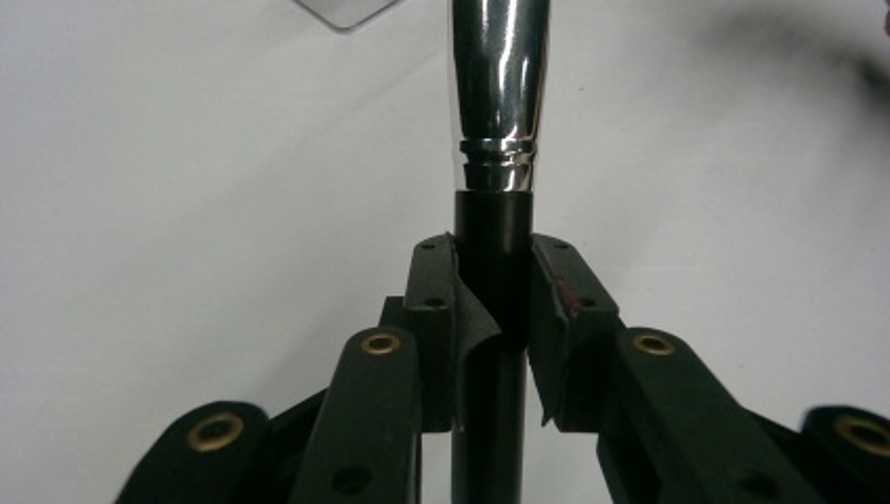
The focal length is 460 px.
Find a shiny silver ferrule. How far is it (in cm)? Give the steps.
Pixel: (498, 26)
Opposite edges: (452, 96), (542, 96)
Size in pixels = 542 - 452 = 90 px
Actual size ~ 1.6 cm
Distance from the camera = focal length * actual size / size in pixels = 460 * 1.6 / 90 = 8.2 cm
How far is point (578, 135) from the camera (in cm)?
24.1
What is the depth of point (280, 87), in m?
0.23
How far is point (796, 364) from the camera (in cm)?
19.6
